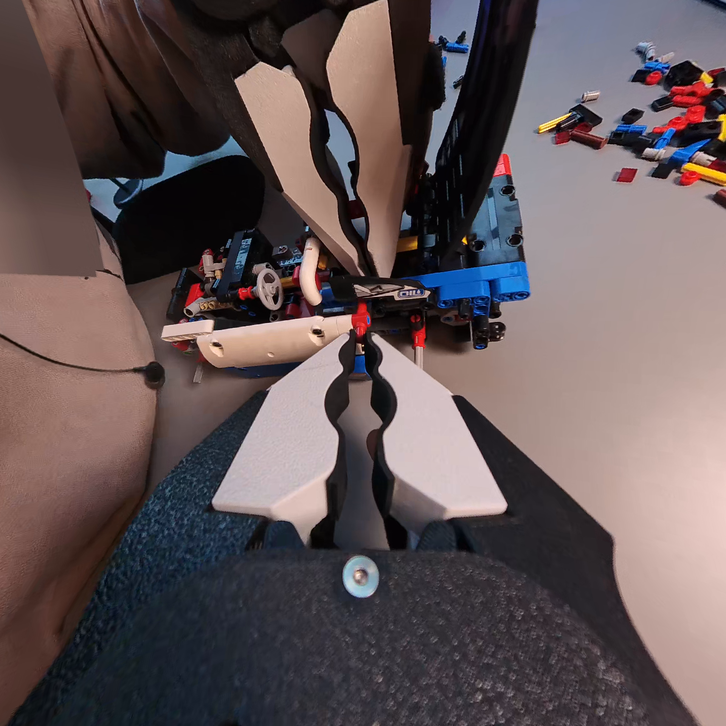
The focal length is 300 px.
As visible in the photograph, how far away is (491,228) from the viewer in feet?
0.469

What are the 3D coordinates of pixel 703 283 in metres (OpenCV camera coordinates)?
(0.170, -0.040, 0.152)

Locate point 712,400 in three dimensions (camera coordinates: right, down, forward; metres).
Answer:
(0.153, 0.016, 0.133)

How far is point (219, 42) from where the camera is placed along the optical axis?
0.113 meters

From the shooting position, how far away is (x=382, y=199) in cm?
13.2

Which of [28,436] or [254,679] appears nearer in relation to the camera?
[254,679]

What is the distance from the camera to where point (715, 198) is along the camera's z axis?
164 millimetres

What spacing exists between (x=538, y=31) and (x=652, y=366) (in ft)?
1.035

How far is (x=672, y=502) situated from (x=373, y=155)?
7.37 inches

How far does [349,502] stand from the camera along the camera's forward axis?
0.165 meters

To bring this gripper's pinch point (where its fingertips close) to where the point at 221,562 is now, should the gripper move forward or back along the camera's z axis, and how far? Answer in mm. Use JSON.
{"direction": "back", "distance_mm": 101}

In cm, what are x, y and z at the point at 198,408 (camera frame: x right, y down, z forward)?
(-12.1, 3.3, 22.3)

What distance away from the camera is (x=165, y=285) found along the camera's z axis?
0.963 ft

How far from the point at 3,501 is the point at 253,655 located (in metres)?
0.220

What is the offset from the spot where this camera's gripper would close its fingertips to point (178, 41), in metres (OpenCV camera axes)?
(-0.104, -0.167, 0.019)

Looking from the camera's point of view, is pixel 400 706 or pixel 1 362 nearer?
pixel 400 706

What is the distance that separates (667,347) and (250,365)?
21.8 cm

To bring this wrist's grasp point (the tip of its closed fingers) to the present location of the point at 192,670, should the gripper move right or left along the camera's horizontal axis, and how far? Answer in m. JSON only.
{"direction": "left", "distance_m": 0.022}

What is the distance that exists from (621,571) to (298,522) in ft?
0.454

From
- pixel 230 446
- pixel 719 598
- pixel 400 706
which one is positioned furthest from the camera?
pixel 719 598

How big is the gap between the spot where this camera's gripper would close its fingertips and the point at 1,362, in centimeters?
20.8

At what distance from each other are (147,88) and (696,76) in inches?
14.64

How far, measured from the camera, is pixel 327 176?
5.30 inches

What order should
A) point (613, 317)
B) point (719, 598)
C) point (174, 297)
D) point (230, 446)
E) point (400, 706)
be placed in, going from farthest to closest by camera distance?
point (174, 297), point (613, 317), point (719, 598), point (230, 446), point (400, 706)

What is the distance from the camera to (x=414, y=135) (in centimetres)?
11.8

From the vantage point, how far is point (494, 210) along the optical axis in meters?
0.145

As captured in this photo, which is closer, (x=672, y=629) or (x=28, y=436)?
(x=672, y=629)
